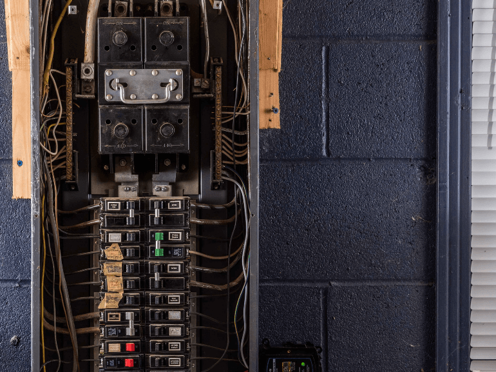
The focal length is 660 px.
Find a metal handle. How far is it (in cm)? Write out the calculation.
Position in the image: (147, 100)
Opposite edges: (118, 93), (176, 88)
Size in pixels = sqrt((176 - 118)^2 + (93 - 88)^2) = 58 px
Actual size: about 9.0 cm
Depth = focal length * actual size / size in pixels = 660 * 9.0 / 58 = 102.4 cm
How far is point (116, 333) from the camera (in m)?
1.04
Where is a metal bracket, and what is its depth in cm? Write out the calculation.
Position in the image: (143, 85)
Opposite edges: (104, 86), (183, 85)
Size in pixels = sqrt((183 - 104)^2 + (86 - 85)^2) = 79 px
Actual size: about 12.3 cm
Depth = focal length * actual size / size in pixels = 660 * 12.3 / 79 = 102.8 cm
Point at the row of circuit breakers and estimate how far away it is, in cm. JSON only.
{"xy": [144, 303], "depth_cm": 104.7}
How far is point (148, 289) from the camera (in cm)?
104.9
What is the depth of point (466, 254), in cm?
118.5
